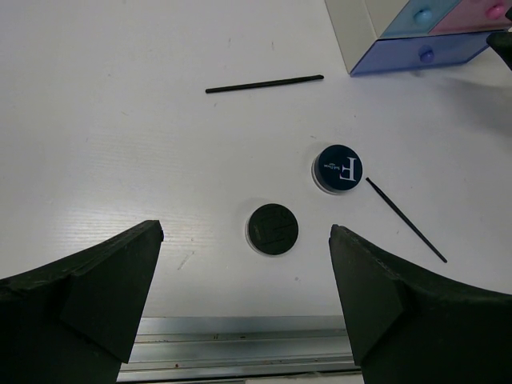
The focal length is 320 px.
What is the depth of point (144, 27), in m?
0.430
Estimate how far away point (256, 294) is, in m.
0.383
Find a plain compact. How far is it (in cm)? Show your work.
Position in the image: (271, 229)
Endpoints: (246, 229), (298, 229)
Size in the image = 298 - 246 = 52 px
Actual size: about 6.3 cm
Distance from the camera = focal length * actual size / size in the image = 320 * 6.3 / 52 = 38.8 cm
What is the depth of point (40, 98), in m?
0.383
